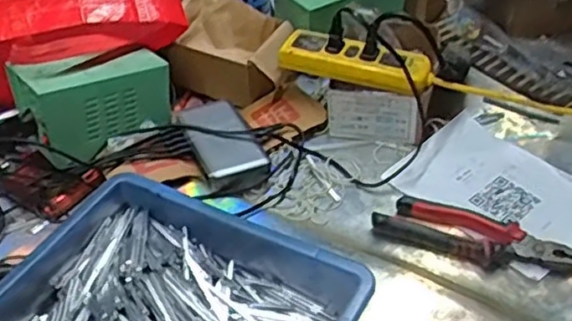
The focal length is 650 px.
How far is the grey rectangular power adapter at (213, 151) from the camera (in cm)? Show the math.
Edges: (200, 105), (248, 188)
Physical size ≈ 11.3 cm
Size in the image = sqrt((248 - 200)^2 + (188 - 105)^2) = 96 px
Distance = focal length * physical size / size in the image = 650 * 11.3 / 96 = 76.5 cm
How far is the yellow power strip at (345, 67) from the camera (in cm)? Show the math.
Edges: (280, 49), (432, 80)
Physical size ≈ 18.6 cm
Size in the image = sqrt((432 - 280)^2 + (80 - 49)^2) = 155 px
Distance = focal length * physical size / size in the image = 650 * 18.6 / 155 = 78.0 cm
